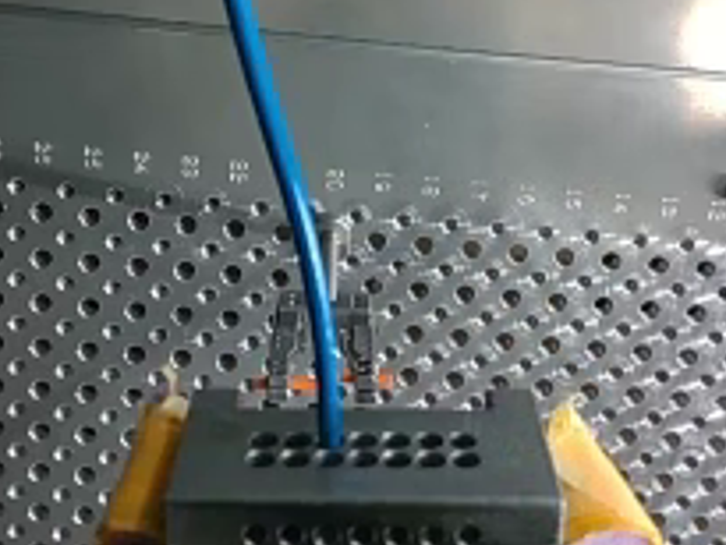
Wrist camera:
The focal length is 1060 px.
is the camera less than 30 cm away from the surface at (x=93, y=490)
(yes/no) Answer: No.
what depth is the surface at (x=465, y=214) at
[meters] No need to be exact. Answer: Approximately 0.44 m.
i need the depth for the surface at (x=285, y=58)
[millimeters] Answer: The surface at (x=285, y=58) sits about 424 mm away.
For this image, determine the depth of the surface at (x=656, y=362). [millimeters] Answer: Maybe 467 mm.
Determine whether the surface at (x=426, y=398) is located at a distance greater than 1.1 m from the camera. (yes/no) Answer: No.
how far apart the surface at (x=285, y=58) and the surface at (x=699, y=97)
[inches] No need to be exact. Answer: It comes to 7 in.
